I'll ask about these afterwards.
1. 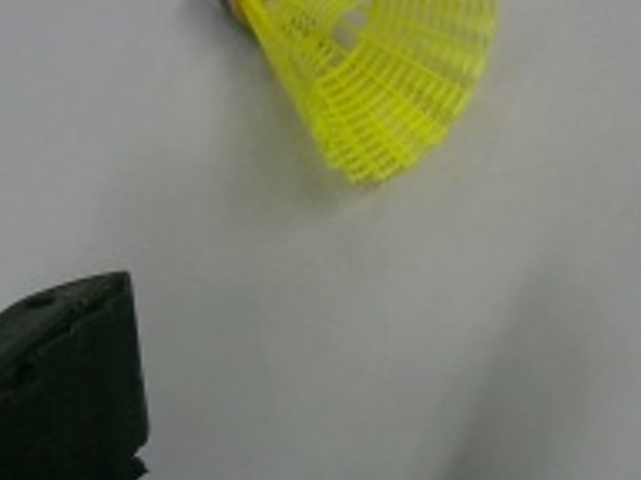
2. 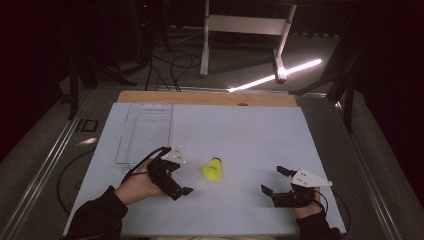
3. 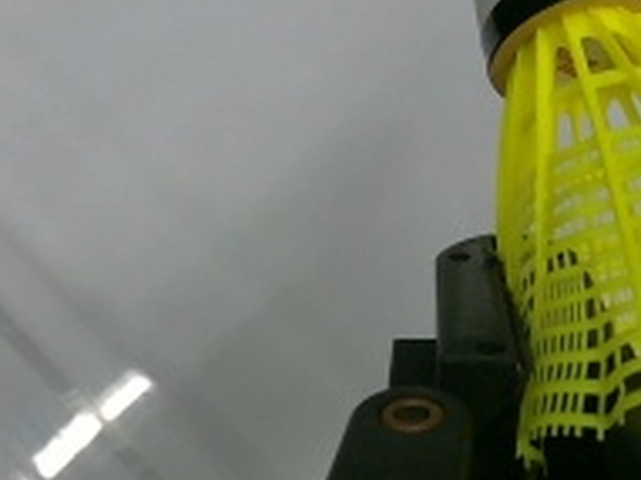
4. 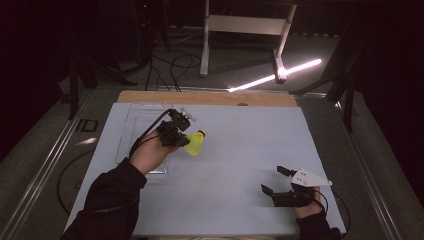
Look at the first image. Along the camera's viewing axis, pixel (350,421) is 7.1 inches out.
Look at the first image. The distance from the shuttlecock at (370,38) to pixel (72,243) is 3.8 inches.
